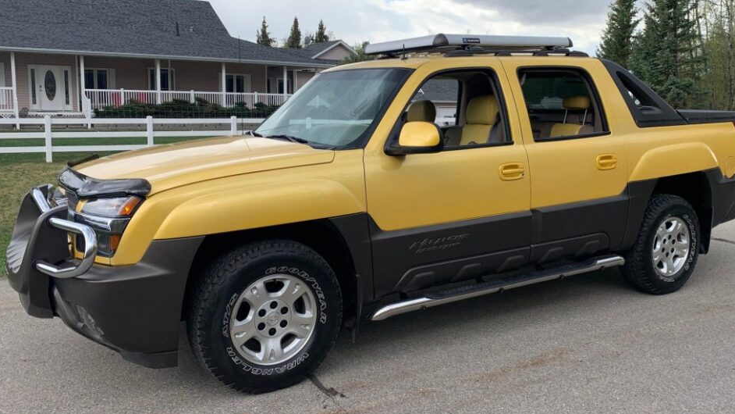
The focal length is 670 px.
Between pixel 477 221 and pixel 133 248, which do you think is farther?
pixel 477 221

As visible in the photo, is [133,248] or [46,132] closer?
[133,248]

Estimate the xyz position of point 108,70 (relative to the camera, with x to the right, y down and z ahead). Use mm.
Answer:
(-11565, -6074, 29919)

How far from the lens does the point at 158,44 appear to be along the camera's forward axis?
29.4 meters

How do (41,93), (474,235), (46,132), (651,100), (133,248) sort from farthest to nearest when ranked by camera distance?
1. (41,93)
2. (46,132)
3. (651,100)
4. (474,235)
5. (133,248)

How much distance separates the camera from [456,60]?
4683mm

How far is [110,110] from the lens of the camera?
2616 cm

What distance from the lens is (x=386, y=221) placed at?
4.17 metres

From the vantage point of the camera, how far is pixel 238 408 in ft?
12.1

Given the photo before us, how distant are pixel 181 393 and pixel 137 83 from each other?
2930 centimetres

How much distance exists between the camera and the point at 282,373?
388 centimetres

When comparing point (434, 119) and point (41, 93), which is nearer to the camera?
point (434, 119)

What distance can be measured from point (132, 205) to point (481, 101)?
279cm

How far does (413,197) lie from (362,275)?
1.94 feet

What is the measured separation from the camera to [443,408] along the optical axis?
12.0 feet

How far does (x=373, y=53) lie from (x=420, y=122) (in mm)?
1560

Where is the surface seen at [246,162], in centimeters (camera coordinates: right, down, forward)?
(-70, -26, 386)

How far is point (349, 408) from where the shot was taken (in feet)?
12.1

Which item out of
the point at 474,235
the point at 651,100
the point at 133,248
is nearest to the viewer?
the point at 133,248

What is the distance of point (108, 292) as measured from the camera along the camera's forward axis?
11.0ft

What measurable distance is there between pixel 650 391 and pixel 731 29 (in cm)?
4339

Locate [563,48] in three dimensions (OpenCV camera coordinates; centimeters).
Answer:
(162, -130, 546)

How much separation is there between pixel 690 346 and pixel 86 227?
3902mm
